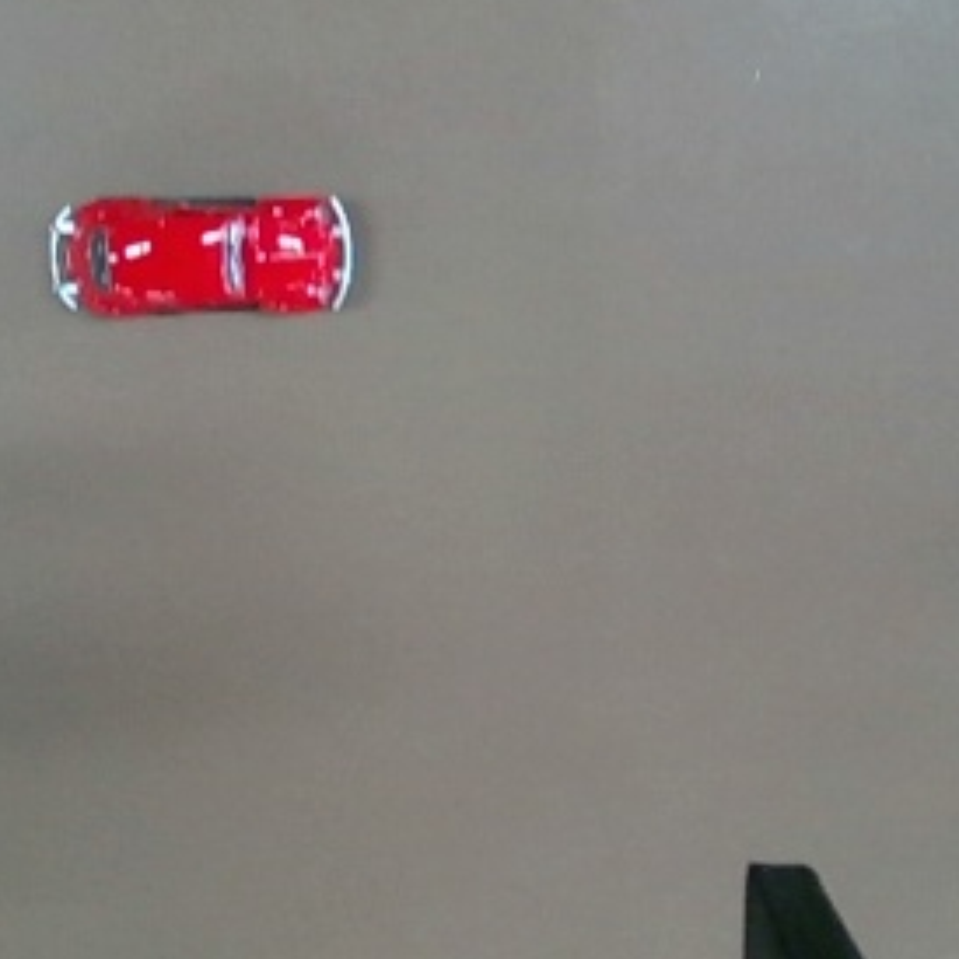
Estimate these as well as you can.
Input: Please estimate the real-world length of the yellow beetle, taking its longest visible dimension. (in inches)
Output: This photo doesn't show any yellow beetle.
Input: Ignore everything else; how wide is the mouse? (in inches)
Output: This image doesn't seem to have a mouse in it.
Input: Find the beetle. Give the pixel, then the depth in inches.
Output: (201, 257), 20.3 inches
